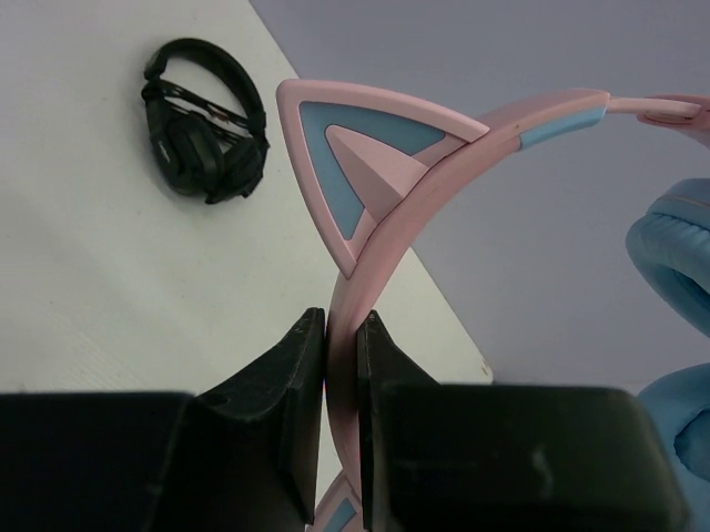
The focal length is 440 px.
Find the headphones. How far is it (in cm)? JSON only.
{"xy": [189, 141], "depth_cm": 44.8}
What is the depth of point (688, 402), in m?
0.168
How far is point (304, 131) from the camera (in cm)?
11.4
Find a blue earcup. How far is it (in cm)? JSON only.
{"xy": [669, 241], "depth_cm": 15.3}
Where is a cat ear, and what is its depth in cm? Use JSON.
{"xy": [363, 143], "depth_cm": 11.3}
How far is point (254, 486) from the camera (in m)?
0.059
